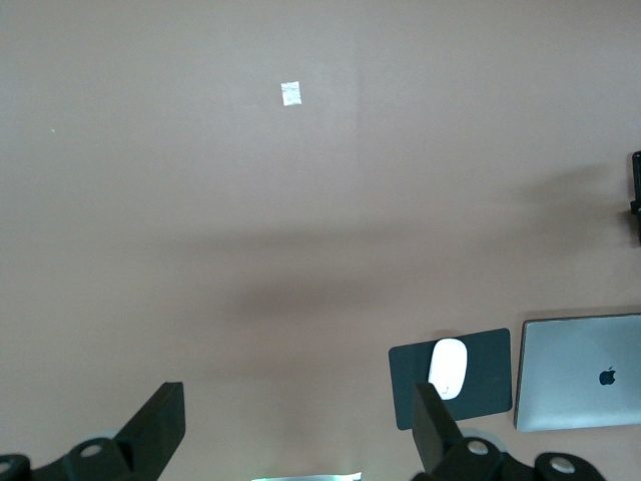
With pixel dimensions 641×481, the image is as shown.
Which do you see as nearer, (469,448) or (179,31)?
(469,448)

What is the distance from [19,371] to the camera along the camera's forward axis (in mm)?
608

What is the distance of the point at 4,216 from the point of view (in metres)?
0.552

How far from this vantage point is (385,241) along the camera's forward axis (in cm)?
59.5

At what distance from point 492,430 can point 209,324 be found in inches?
20.82

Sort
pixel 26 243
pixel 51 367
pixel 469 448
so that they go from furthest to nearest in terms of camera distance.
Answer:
pixel 51 367, pixel 26 243, pixel 469 448

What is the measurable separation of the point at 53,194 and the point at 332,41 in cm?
44.7

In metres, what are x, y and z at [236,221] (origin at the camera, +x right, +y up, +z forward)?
(-0.128, 0.034, 0.575)

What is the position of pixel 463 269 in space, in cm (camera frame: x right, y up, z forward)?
(22.1, -3.8, 61.3)

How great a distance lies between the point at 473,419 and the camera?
0.680 m

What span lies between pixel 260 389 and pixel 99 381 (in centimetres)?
25.9

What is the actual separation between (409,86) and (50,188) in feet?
1.734

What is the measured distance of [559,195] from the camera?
1.950 feet

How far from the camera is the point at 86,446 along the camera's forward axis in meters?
0.105

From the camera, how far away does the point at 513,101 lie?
0.557m

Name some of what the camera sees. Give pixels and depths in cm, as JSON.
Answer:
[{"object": "mouse", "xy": [449, 366], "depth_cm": 63.6}, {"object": "laptop", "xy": [581, 373], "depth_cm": 66.0}]

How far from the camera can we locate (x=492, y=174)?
22.86 inches

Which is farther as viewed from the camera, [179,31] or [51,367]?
[51,367]
